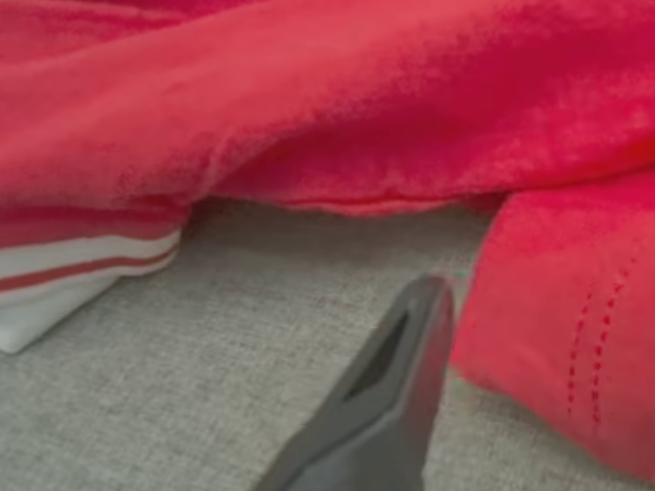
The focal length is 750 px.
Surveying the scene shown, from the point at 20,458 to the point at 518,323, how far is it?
0.369 ft

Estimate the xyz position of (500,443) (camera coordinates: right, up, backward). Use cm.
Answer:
(3.1, -3.6, -13.4)

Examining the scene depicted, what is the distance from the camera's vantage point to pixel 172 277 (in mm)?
194

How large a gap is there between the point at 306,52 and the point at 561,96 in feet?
0.158

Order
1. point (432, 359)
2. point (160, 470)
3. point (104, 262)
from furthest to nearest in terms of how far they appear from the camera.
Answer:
1. point (104, 262)
2. point (160, 470)
3. point (432, 359)

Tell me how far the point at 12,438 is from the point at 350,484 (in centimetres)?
12.4

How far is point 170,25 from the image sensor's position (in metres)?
0.178

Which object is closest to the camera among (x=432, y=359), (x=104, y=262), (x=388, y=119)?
(x=432, y=359)

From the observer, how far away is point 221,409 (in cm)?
16.4

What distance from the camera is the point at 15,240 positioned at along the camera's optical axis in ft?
0.585

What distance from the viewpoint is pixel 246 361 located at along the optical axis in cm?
16.9

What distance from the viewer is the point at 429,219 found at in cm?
17.4

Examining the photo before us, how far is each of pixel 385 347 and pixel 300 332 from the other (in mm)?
74

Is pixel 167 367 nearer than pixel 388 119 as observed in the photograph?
No

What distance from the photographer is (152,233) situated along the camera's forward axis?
180 millimetres

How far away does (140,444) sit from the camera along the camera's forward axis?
16.8cm

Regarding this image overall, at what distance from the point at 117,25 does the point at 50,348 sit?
74mm

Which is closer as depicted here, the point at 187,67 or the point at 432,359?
the point at 432,359

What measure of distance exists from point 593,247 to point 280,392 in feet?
0.239

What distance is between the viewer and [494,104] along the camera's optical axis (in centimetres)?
13.8

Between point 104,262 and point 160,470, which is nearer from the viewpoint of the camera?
point 160,470

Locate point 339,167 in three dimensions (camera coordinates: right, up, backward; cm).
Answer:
(0.3, 1.5, -15.0)

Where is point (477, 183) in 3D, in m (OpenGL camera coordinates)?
(0.028, 0.012, -0.144)
